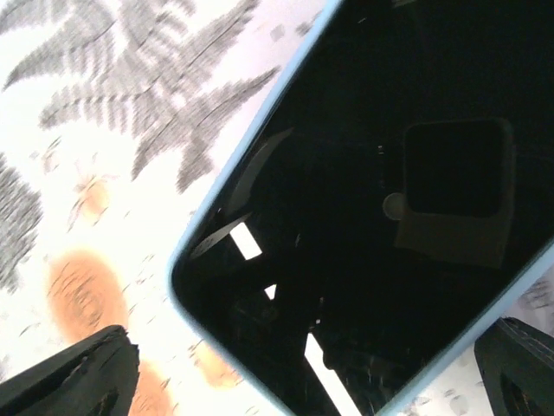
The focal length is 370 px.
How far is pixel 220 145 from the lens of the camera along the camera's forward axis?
0.116 m

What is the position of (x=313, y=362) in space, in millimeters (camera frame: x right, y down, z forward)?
(11, 45, 108)

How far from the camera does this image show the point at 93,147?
0.445 ft

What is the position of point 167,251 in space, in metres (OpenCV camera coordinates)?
(-0.037, 0.015, 0.128)

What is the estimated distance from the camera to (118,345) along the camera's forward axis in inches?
3.62

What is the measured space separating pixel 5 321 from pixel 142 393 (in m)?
0.073

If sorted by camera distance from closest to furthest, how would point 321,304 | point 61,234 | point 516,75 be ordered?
point 516,75 < point 321,304 < point 61,234

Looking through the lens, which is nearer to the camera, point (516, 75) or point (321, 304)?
point (516, 75)

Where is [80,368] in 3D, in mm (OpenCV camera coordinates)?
(-40, 33, 78)

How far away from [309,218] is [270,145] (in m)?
0.024

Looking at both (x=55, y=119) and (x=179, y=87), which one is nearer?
(x=179, y=87)

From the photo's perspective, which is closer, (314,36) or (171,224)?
(314,36)

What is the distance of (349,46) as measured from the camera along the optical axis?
3.78 inches

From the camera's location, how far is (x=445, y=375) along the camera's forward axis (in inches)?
3.83

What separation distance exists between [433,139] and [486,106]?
1.4 cm

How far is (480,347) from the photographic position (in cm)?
9.2

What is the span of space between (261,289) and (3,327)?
128 mm

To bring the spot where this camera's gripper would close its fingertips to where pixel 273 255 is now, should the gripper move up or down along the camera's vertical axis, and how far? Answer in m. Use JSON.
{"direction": "up", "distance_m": 0.021}

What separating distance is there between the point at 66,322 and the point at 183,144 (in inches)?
3.52

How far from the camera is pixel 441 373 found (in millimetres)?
98

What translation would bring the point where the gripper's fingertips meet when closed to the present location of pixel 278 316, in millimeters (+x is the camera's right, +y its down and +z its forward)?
(-9, -3, 16)

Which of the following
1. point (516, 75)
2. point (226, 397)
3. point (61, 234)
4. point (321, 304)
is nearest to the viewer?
point (516, 75)

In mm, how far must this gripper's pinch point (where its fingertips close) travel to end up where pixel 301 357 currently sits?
17

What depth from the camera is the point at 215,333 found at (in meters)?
0.119

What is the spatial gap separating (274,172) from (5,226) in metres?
0.122

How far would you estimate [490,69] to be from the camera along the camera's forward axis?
8.4cm

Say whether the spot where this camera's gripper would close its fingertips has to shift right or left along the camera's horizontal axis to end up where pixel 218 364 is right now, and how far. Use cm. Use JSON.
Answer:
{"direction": "left", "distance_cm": 2.9}
